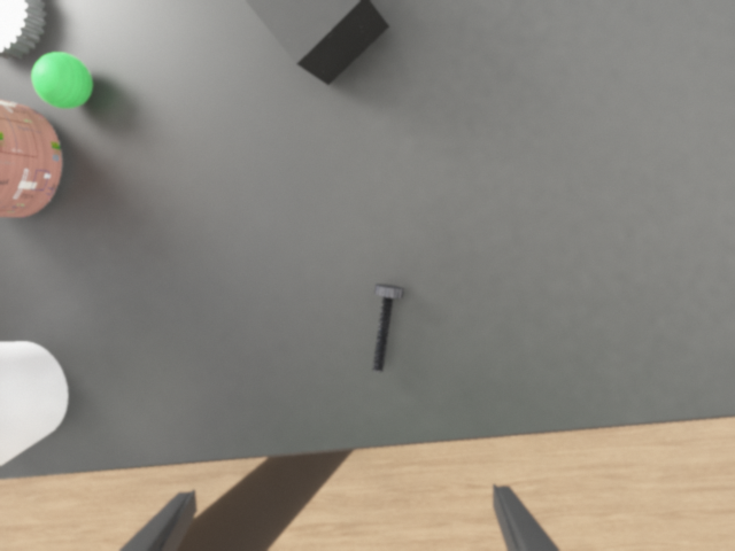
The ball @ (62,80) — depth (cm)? The depth is 32.1 cm.
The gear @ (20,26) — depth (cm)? The depth is 34.1 cm.
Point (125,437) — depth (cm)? The depth is 35.7 cm.
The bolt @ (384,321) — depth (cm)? The depth is 29.8 cm.
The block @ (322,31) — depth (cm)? The depth is 26.3 cm.
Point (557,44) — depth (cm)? The depth is 27.5 cm.
